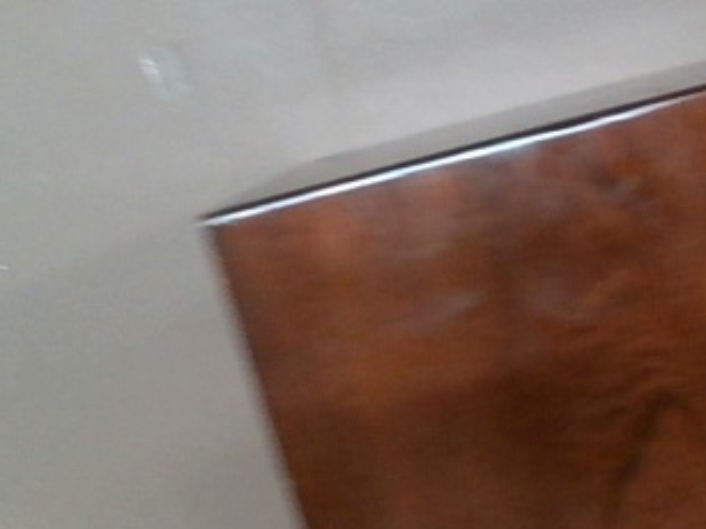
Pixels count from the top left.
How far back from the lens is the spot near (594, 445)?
About 35.0 cm

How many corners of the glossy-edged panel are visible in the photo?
One corner

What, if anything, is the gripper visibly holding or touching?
Nothing visible; no gripper is in view

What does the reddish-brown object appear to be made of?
It appears to be made of wood, or of a material with a wood-grain finish.

